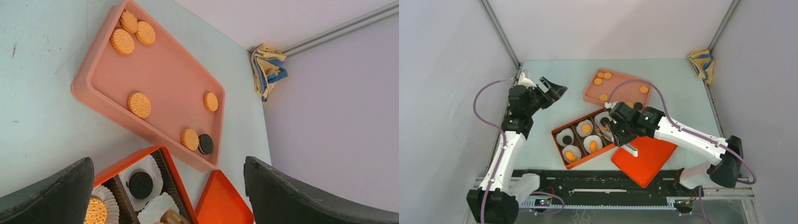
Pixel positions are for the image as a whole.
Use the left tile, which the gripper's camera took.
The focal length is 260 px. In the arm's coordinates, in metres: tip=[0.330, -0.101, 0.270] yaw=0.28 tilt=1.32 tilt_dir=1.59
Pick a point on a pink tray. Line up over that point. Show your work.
Pink tray: at (96, 76)
Going straight down, the gripper lands at: (25, 193)
Gap right in the picture ≈ 0.072 m
Gap up in the picture ≈ 0.189 m
Picture right, in the arm's axes = (cos(yaw), sin(yaw)) = (cos(0.28), sin(0.28)) = (0.961, 0.276)
Picture up, in the arm's axes = (-sin(yaw), cos(yaw)) = (-0.276, 0.961)
Move = gap right × picture right + gap up × picture up = 0.072 × (0.961, 0.276) + 0.189 × (-0.276, 0.961) = (0.017, 0.202) m
Goal = tip + move = (0.330, -0.101) + (0.017, 0.202) = (0.347, 0.101) m
Length of the move = √(0.017² + 0.202²) = 0.203 m
Lined up already (within 0.02 m)? 0.203 ≥ 0.02, so no
